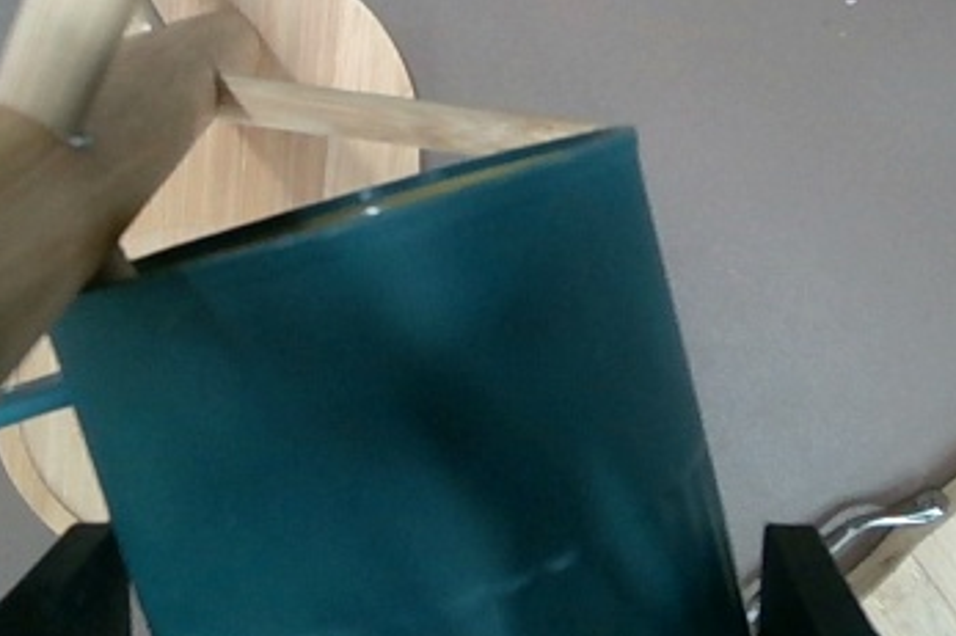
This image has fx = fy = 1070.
<question>Figure out the three-component gripper-frame offset to the cup @ (409,474). Round it.</question>
<answer>The move is 0 inches left, 1 inch up and 2 inches back.</answer>
